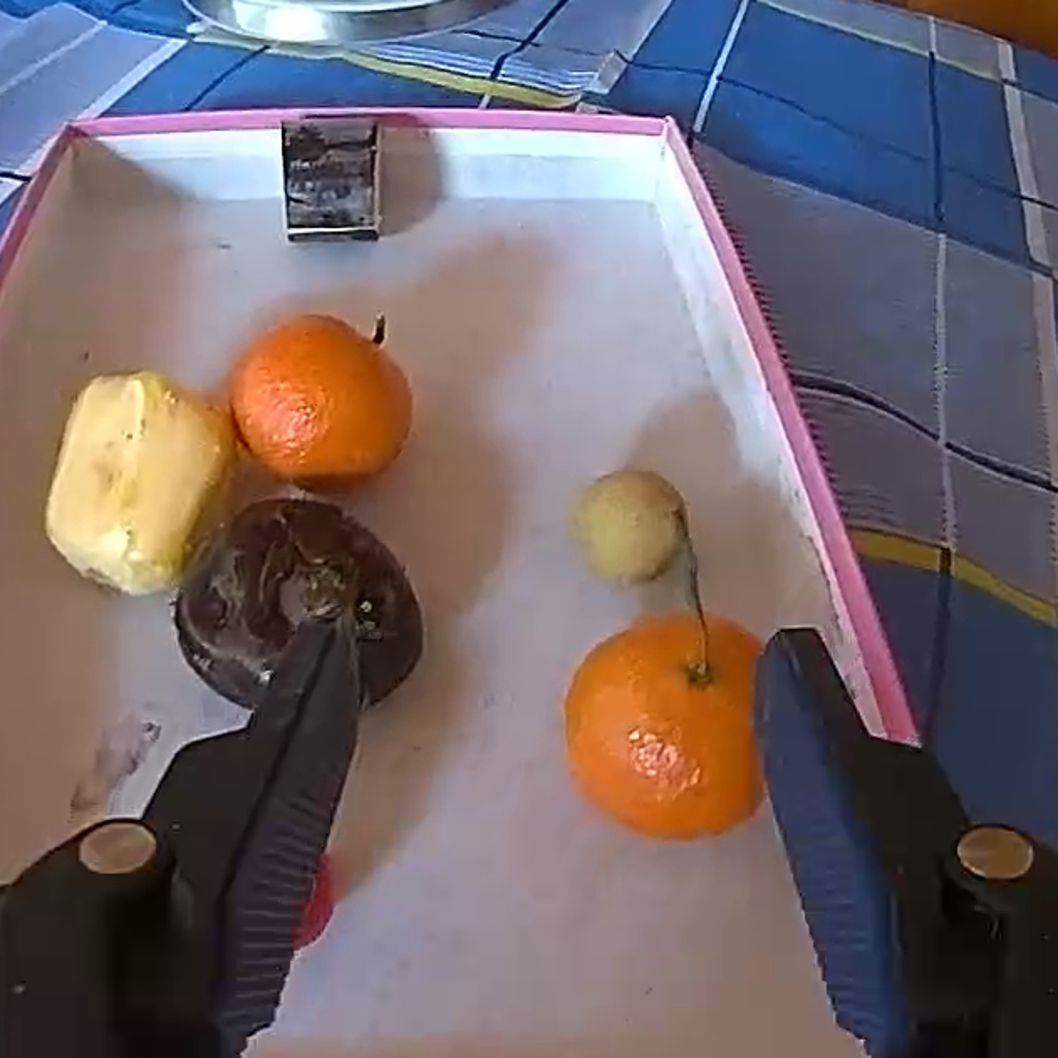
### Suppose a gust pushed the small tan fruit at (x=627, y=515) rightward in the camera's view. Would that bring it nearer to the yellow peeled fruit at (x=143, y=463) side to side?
no

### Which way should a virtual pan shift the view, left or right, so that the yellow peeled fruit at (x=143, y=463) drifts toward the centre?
left

